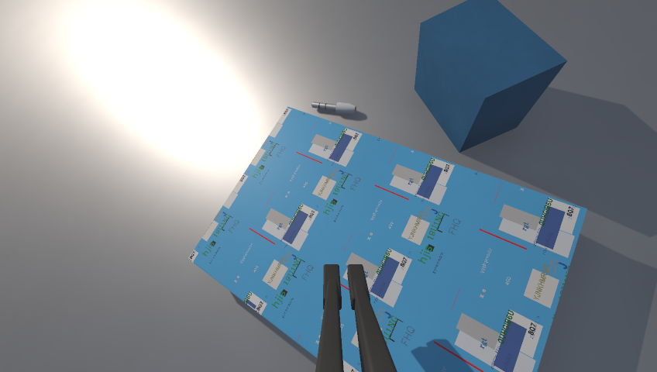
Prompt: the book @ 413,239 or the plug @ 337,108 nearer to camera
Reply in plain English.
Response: Of the two, the book @ 413,239 and the plug @ 337,108, the one nearest the camera is the book.

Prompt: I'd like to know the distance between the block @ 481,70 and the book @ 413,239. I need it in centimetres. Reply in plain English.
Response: The estimated distance from the book @ 413,239 to the block @ 481,70 is 12.3 cm.

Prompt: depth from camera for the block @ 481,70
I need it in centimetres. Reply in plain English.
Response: The block @ 481,70 appears at a camera distance of 17.1 cm.

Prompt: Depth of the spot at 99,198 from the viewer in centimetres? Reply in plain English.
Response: The spot at 99,198 lies at roughly 31.9 cm from the camera.

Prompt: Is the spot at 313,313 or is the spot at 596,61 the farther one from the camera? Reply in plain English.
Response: Given the spot at 313,313 and the spot at 596,61, the farther one from the lens is the spot at 596,61.

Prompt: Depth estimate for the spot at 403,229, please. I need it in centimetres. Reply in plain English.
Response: The distance between the lens and the spot at 403,229 is 18.6 cm.

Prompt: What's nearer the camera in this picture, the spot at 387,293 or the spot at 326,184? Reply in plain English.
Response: For the spot at 387,293 versus the spot at 326,184, closer to the camera is the spot at 387,293.

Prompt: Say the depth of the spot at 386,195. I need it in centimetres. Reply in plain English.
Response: In camera coordinates, the spot at 386,195 has a depth of 19.8 cm.

